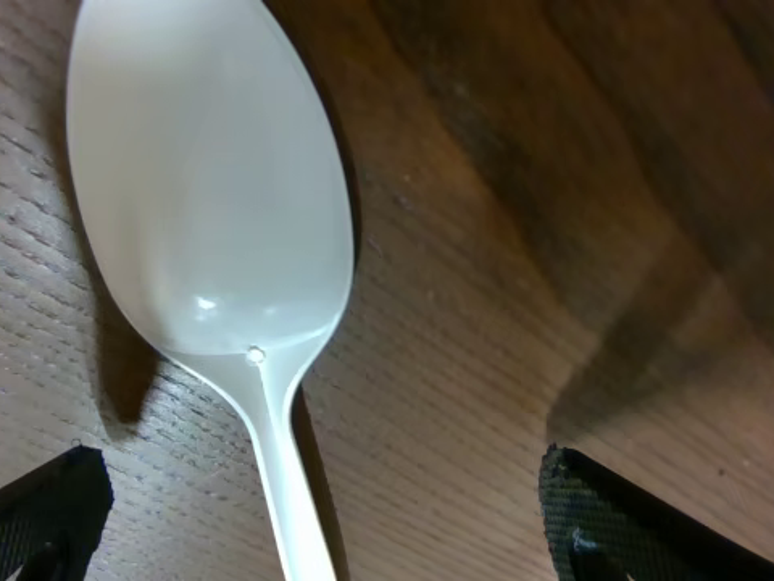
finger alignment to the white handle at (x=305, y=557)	left by 0.2 centimeters, down by 3.4 centimeters
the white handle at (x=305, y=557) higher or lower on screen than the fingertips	lower
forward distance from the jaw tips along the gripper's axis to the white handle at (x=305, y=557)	0.9 centimeters
